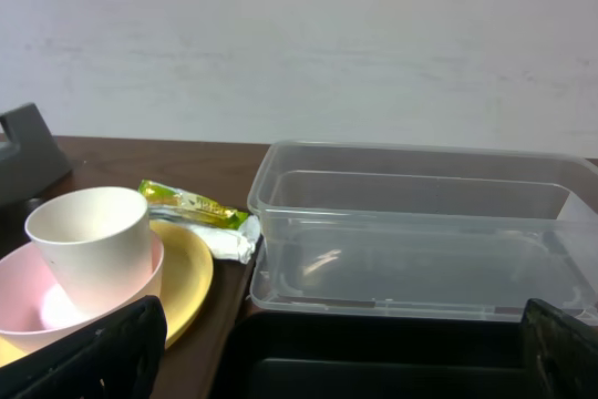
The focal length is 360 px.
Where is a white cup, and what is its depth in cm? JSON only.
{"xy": [83, 249], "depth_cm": 23.2}
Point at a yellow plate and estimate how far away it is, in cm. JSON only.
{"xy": [187, 277], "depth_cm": 31.2}
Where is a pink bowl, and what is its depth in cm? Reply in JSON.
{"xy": [24, 289], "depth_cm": 27.4}
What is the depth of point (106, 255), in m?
0.241
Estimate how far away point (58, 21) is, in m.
0.522
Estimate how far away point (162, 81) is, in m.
0.562
